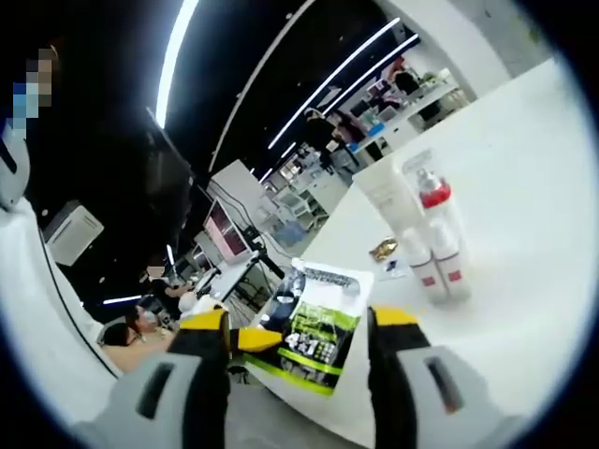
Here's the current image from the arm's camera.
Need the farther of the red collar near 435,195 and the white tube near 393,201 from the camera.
Between the red collar near 435,195 and the white tube near 393,201, the object deeper in the scene is the white tube.

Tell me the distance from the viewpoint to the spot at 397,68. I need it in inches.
The spot at 397,68 appears at a camera distance of 131 inches.

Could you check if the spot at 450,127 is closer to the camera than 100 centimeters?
Yes.

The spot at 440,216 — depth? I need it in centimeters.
The range from the camera to the spot at 440,216 is 16 centimeters.

